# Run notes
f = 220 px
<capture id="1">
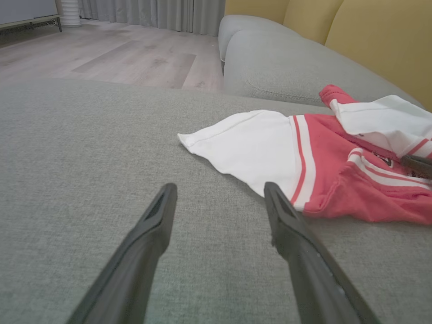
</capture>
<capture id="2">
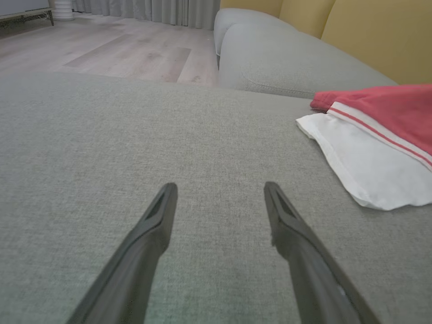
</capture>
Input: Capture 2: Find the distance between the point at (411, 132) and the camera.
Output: 0.233 m
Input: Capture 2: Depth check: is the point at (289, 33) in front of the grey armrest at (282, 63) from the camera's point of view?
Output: no
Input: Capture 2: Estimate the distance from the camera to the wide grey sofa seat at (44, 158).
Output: 0.174 m
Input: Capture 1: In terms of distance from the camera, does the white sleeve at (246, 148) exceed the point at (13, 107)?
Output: no
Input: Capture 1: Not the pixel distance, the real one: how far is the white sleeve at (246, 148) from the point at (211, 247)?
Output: 0.109 m
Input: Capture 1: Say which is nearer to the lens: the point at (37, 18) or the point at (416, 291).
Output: the point at (416, 291)
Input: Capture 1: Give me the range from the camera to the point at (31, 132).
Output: 0.217 m
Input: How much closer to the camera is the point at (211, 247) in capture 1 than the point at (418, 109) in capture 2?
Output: 0.097 m
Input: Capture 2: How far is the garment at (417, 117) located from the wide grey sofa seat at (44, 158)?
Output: 0.368 m
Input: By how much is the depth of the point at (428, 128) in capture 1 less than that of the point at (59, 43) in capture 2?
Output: 1.533 m
